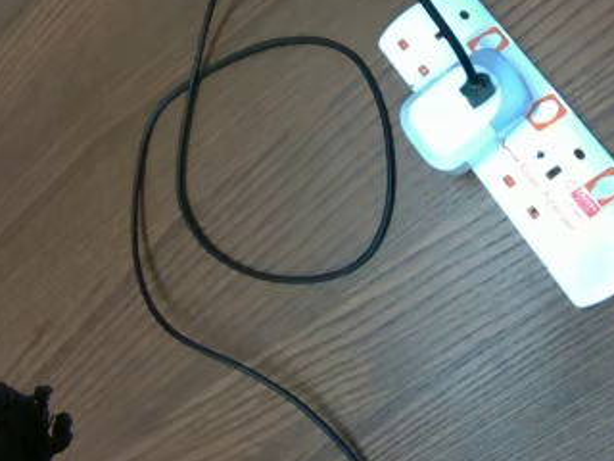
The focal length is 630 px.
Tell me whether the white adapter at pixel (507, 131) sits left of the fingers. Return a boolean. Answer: False
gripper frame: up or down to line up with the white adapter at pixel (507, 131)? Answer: down
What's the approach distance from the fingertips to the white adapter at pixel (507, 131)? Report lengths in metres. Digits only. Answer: 0.259
